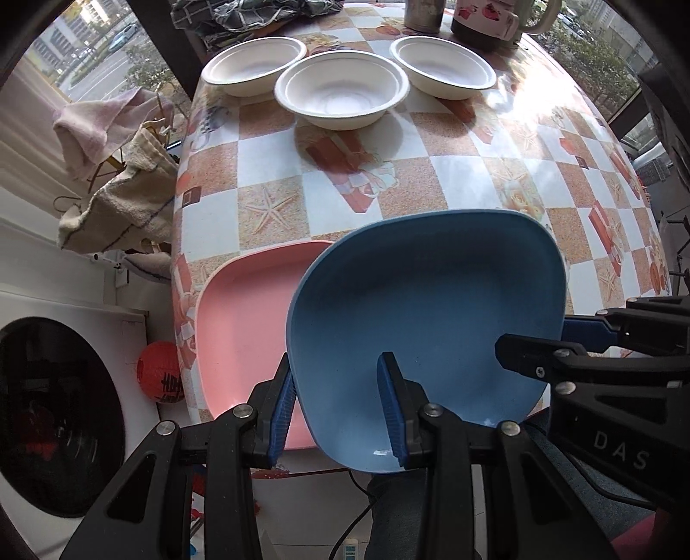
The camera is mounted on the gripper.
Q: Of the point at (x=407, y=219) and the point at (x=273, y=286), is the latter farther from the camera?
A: Yes
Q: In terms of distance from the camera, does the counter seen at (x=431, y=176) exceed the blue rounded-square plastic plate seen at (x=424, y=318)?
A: Yes
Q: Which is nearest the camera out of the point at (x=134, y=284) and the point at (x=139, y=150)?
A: The point at (x=139, y=150)
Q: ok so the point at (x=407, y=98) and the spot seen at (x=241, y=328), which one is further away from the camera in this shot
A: The point at (x=407, y=98)
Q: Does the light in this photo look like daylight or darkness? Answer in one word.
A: Daylight
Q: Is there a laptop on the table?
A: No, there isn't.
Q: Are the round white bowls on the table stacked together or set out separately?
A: The white bowls are set out separately, side by side.
